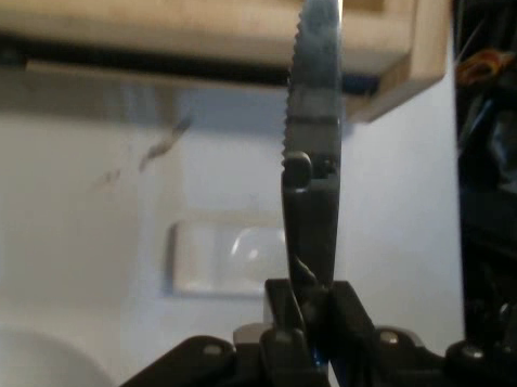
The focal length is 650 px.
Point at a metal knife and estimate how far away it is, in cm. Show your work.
Position in the image: (315, 102)
Edge pixels: (285, 125), (339, 127)
Span in pixels = √((339 - 285)² + (127 - 125)²) = 54 px
True span ≈ 1.4 cm
Distance from the camera = focal length · true span / span in pixels = 650 · 1.4 / 54 = 16.9 cm
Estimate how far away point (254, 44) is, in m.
0.311
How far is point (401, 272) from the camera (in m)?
0.411
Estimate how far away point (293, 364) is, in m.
0.126
